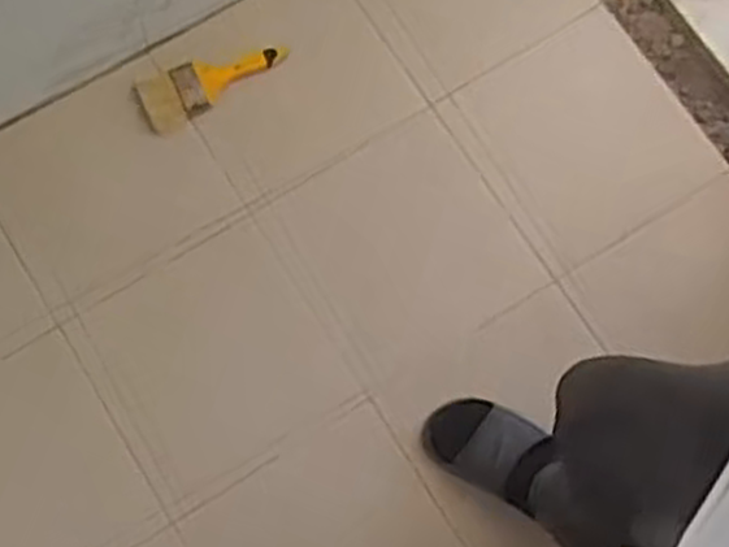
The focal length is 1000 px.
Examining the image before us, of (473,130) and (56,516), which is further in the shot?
(473,130)

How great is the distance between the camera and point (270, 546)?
126.0cm

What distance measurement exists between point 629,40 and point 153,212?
2.320 ft

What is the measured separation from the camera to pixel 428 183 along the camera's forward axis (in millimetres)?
1384

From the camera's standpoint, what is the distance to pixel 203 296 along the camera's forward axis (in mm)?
1297

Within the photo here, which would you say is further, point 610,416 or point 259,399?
point 259,399

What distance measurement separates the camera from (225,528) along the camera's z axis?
1256mm

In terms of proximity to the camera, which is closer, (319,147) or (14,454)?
(14,454)

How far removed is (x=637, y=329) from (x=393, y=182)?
373mm

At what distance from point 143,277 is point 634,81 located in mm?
730

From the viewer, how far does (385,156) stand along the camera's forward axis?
1385mm

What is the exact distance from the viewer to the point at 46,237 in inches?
49.63

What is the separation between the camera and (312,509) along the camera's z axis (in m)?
1.271

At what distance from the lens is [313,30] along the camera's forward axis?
4.528ft

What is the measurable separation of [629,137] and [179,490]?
0.774 metres

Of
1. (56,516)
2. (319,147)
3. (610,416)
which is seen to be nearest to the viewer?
(610,416)

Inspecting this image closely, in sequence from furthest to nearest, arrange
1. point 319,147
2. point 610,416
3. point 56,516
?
point 319,147 → point 56,516 → point 610,416

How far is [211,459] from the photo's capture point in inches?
50.10

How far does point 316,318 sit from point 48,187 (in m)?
0.390

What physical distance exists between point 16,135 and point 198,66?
26.2 cm

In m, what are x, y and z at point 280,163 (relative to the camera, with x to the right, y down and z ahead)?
(-0.117, -0.152, 1.364)

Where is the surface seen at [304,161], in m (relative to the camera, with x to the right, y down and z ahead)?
(-0.084, -0.154, 1.370)

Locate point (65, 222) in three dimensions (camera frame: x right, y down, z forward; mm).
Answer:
(-388, -66, 1264)
